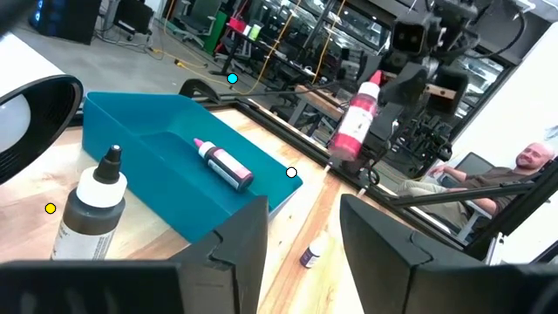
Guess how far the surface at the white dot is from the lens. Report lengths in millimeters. 437
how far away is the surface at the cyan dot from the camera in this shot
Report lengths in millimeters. 4120
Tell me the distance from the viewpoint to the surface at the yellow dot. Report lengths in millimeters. 257
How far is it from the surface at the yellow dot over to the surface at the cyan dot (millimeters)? 4090
